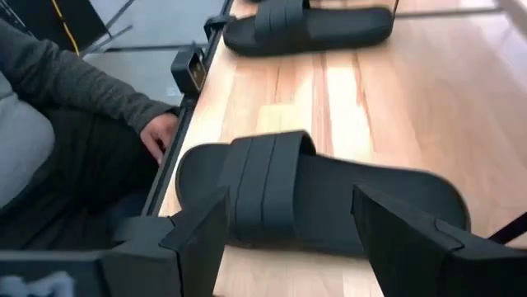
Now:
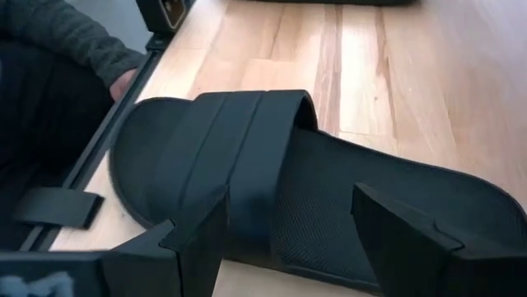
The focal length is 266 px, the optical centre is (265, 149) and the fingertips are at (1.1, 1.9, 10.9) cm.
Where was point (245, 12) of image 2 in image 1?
[251, 68]
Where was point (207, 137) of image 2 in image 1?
[245, 169]
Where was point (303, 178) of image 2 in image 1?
[310, 187]
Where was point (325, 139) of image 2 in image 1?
[323, 159]
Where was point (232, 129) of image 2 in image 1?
[260, 162]
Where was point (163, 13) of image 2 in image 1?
[192, 79]
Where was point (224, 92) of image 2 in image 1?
[250, 137]
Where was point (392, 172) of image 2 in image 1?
[372, 175]
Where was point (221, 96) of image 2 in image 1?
[248, 139]
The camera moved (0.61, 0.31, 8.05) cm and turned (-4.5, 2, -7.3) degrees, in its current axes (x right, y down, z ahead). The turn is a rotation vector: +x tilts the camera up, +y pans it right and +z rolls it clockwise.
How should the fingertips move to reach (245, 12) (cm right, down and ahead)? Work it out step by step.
In image 1: (251, 68)
Lens distortion: small
With the camera's turn undone = (251, 68) rotated by (4.5, -2, 7.3) degrees = (253, 43)
Shift in y = 43 − 12 = 31 px
Pixels from centre = 43 − 149 = -106 px
Depth = (focal length × move down − pixels from centre × move ahead) ÷ shift = (266 × 0.31 − (-106) × 8.05) ÷ 31 = (82.46 − (-853.3)) ÷ 31 = 935.76 ÷ 31 = 30.2 cm
Right of the camera = (x − centre x) × depth ÷ focal length = (245 − 265) × 30.2 ÷ 266 = -2.3 cm
Down from the camera = (y − centre y) × depth ÷ focal length = (12 − 149) × 30.2 ÷ 266 = -15.6 cm
From the fingertips = (right, down, depth) − fingertips = (-2.3, -15.6, 30.2) − (1.1, 1.9, 10.9) = (-3.4, -17.5, 19.3) cm
Between the fingers? no
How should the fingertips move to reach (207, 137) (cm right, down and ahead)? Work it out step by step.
In image 1: (245, 169)
Lens distortion: small
With the camera's turn undone = (245, 169) rotated by (4.5, -2, 7.3) degrees = (235, 145)
Shift in x = 235 − 207 = 28 px
Pixels from centre = 235 − 265 = -30 px
Depth = (focal length × move right − pixels from centre × move ahead) ÷ shift = (266 × 0.61 − (-30) × 8.05) ÷ 28 = (162.26 − (-241.5)) ÷ 28 = 403.76 ÷ 28 = 14.4 cm
Right of the camera = (x − centre x) × depth ÷ focal length = (207 − 265) × 14.4 ÷ 266 = -3.1 cm
Down from the camera = (y − centre y) × depth ÷ focal length = (137 − 149) × 14.4 ÷ 266 = -0.6 cm
From the fingertips = (right, down, depth) − fingertips = (-3.1, -0.6, 14.4) − (1.1, 1.9, 10.9) = (-4.2, -2.5, 3.5) cm
Between the fingers? no
